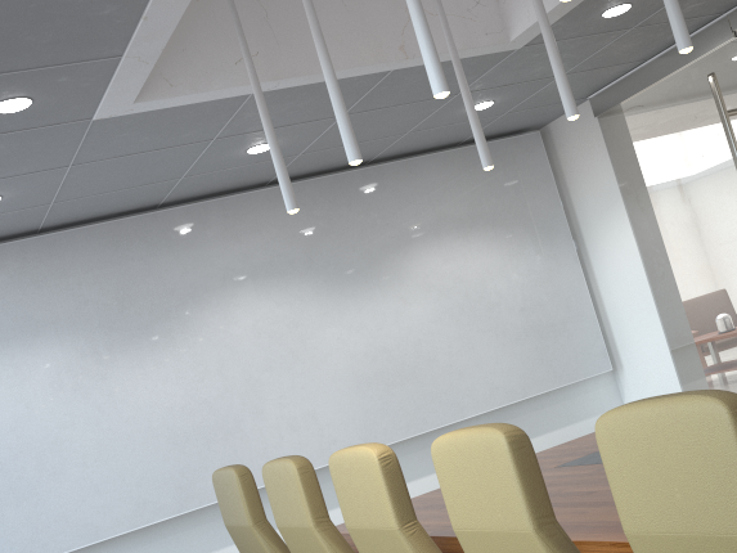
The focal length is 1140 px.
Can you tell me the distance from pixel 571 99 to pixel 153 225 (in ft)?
14.9

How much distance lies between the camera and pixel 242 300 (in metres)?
9.81

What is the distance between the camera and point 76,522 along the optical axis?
29.4 feet

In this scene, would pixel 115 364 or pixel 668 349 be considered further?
pixel 668 349

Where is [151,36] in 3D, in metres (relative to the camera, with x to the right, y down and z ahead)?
(-1.05, -1.16, 5.66)

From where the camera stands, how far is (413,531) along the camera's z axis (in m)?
3.38

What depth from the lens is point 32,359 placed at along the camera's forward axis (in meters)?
9.09

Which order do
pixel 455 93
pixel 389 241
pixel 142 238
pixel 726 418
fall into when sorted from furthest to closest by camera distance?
pixel 389 241, pixel 142 238, pixel 455 93, pixel 726 418

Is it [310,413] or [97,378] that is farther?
[310,413]

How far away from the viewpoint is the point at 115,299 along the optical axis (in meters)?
9.42

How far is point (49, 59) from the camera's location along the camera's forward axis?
18.4 ft

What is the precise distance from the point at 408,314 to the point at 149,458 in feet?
8.65

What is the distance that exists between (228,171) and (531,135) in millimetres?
3410

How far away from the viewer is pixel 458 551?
177 inches

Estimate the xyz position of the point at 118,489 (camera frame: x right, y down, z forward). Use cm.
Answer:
(-198, 169, 914)

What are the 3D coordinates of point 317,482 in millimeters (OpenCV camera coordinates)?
(-185, 746, 4117)

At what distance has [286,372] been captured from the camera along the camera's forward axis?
32.3ft

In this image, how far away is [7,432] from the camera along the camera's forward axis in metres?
8.92

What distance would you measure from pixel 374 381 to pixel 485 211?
202 cm

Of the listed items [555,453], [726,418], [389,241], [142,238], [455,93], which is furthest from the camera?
[389,241]

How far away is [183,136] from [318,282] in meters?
2.65

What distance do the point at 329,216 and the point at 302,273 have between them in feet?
1.94

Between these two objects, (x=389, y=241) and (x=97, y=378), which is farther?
(x=389, y=241)
